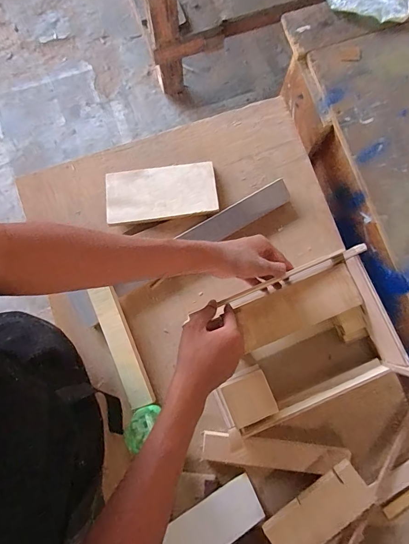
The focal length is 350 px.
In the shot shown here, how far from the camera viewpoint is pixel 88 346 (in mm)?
613

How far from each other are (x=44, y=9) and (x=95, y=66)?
35.5cm

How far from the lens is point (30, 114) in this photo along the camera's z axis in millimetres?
1511

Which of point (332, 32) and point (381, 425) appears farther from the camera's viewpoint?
point (332, 32)

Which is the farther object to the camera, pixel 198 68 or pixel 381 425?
pixel 198 68

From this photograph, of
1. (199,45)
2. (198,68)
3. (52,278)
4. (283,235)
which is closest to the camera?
(52,278)

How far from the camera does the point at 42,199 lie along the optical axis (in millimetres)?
633

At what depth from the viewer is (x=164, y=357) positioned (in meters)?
0.609

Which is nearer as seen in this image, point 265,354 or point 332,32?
point 265,354

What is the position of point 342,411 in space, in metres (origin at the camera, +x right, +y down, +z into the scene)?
(0.230, 0.231, 0.584)

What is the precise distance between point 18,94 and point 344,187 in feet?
4.841

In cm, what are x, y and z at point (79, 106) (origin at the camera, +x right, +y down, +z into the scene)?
(-52.4, -69.7, 149.0)

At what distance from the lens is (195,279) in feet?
2.056

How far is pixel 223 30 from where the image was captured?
124.5 cm

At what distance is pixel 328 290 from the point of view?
538 millimetres

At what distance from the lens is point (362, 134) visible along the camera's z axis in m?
0.635

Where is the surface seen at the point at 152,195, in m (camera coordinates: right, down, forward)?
(-0.091, -0.135, 0.623)

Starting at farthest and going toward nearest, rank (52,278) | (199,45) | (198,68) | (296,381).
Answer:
(198,68)
(199,45)
(296,381)
(52,278)

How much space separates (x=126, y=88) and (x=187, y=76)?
0.263 metres

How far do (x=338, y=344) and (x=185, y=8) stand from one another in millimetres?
1250

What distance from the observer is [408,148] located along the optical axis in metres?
0.638

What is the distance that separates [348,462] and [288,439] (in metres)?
0.096

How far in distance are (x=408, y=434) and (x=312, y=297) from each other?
0.287 meters
